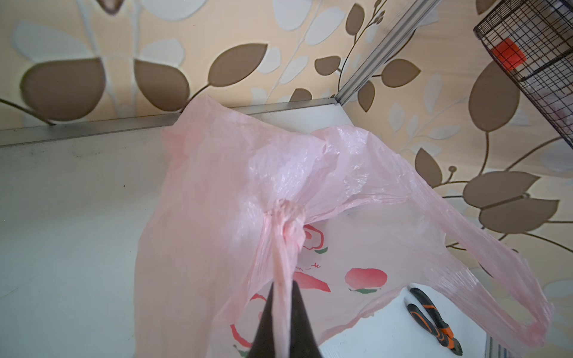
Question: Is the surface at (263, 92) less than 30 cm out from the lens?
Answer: No

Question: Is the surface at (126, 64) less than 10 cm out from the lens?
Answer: No

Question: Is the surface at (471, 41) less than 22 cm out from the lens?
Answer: No

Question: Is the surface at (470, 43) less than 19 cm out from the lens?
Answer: No

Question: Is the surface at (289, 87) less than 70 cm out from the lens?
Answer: Yes

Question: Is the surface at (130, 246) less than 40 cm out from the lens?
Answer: Yes

